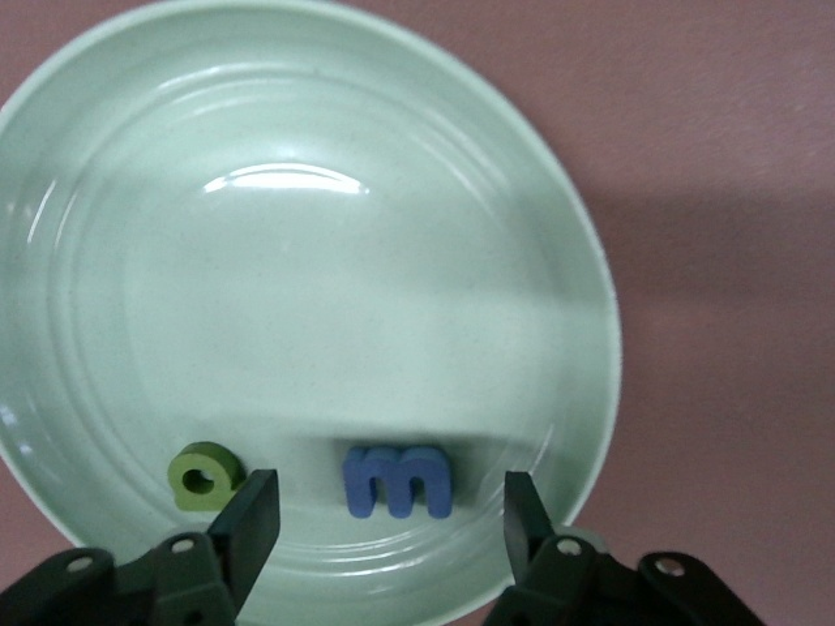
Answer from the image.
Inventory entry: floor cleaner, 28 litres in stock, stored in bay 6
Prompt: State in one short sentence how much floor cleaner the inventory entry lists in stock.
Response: The entry lists 28 litres of floor cleaner in stock.

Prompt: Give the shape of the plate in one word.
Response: Round

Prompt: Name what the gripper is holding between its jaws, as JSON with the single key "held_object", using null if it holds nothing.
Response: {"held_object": null}

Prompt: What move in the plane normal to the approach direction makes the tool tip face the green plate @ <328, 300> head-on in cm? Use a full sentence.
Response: For a straight-on approach to the green plate @ <328, 300>, shift the end effector 2.0 cm to the left and 6.8 cm up.

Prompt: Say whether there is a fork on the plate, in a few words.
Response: No, there's no fork.

